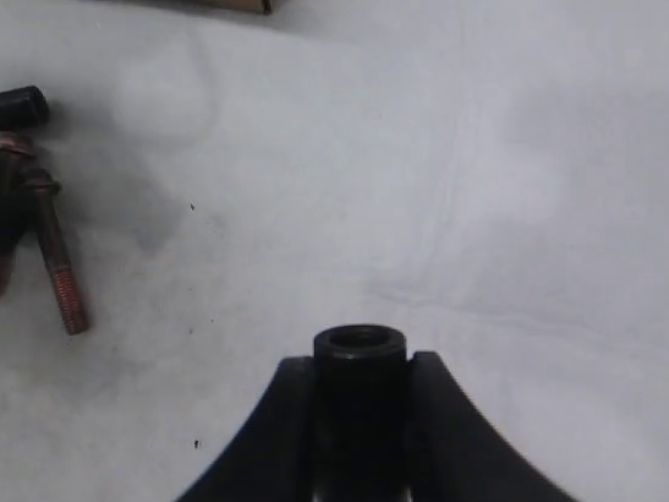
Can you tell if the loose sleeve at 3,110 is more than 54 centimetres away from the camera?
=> No.
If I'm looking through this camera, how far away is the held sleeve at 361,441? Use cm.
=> Relative to the camera, the held sleeve at 361,441 sits at a depth of 10.5 centimetres.
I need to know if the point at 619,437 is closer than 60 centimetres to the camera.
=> Yes.
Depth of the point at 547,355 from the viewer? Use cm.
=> The z-distance from the camera to the point at 547,355 is 26.3 centimetres.
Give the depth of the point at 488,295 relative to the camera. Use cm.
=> The camera is separated from the point at 488,295 by 26.7 centimetres.
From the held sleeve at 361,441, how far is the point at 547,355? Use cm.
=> The straight-line distance between the held sleeve at 361,441 and the point at 547,355 is 18.2 centimetres.
